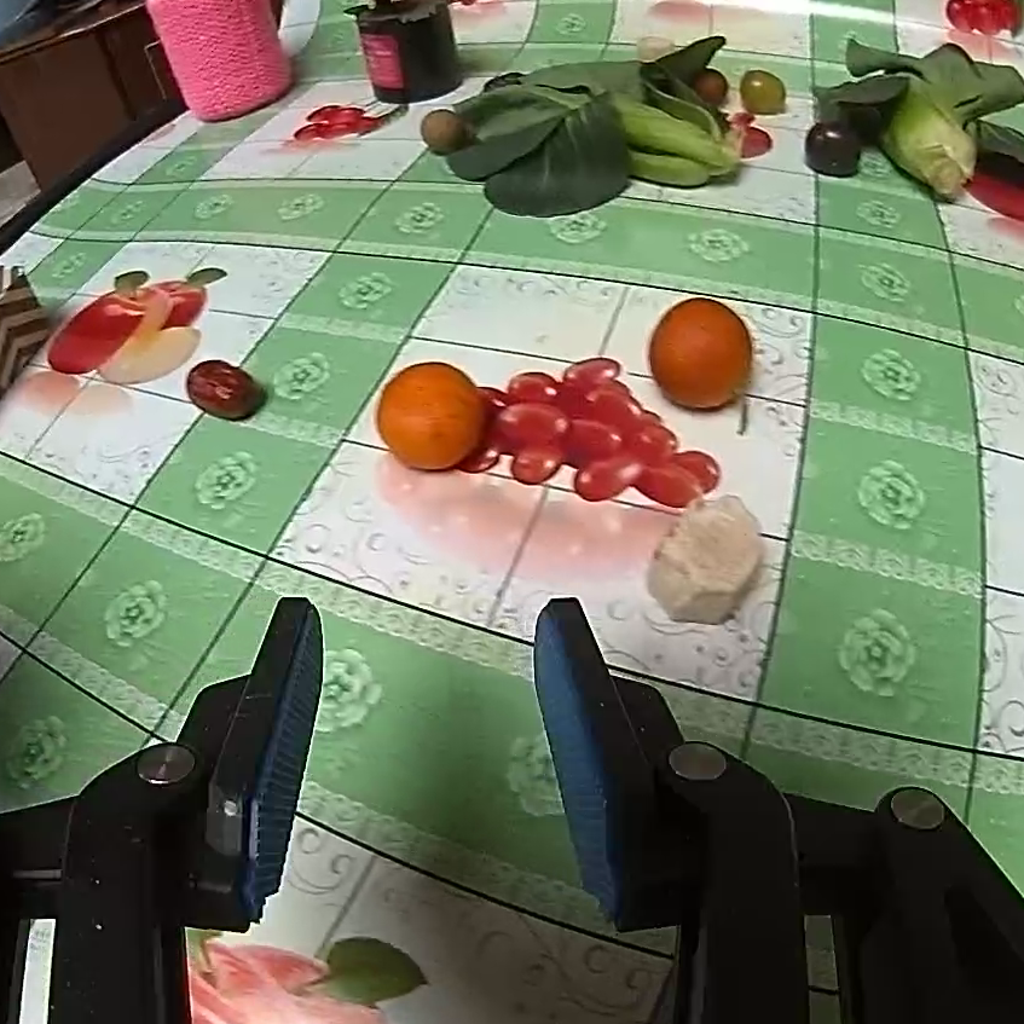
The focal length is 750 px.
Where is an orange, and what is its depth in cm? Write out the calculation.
Location: (433, 411)
Edge pixels: (389, 449), (473, 382)
Apparent span = √((473 − 389)² + (449 − 382)²) = 107 px
Physical span ≈ 3.0 cm
Depth = focal length × physical span ÷ apparent span = 750 × 3.0 ÷ 107 = 21.0 cm
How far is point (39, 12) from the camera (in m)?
1.260
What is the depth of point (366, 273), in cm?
29.7
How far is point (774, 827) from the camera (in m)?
0.063
